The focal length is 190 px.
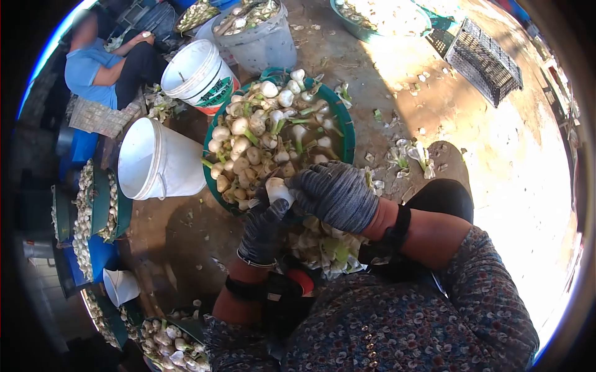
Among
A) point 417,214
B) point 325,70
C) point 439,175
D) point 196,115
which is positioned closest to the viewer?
point 417,214

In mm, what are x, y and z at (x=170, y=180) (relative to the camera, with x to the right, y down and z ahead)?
(-474, -32, 583)

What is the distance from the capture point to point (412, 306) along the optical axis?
0.194 metres

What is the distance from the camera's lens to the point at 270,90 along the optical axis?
0.576 meters

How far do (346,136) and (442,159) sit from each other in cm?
45.6

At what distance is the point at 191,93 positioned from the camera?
1.977ft

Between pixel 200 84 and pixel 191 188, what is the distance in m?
0.437

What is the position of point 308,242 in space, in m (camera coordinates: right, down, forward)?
(0.033, 0.191, 0.671)

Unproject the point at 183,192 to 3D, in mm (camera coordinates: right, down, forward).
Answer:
(-499, 13, 718)

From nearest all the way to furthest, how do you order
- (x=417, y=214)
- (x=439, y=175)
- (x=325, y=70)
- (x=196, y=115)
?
1. (x=417, y=214)
2. (x=439, y=175)
3. (x=325, y=70)
4. (x=196, y=115)

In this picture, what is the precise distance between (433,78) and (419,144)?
413 millimetres

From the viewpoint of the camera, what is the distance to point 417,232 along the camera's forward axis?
0.228m

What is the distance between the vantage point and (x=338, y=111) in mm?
584

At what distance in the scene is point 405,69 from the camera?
683 mm

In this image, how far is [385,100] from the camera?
2.275ft

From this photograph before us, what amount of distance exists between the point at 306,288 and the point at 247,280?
36.8cm

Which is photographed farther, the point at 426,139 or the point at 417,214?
the point at 426,139

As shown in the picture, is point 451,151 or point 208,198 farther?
point 208,198

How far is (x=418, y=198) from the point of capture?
0.365 meters

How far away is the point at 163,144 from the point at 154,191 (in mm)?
166

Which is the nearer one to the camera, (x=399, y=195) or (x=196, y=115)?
(x=399, y=195)

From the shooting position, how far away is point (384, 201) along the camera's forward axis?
0.258m

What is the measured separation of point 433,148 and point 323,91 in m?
0.507
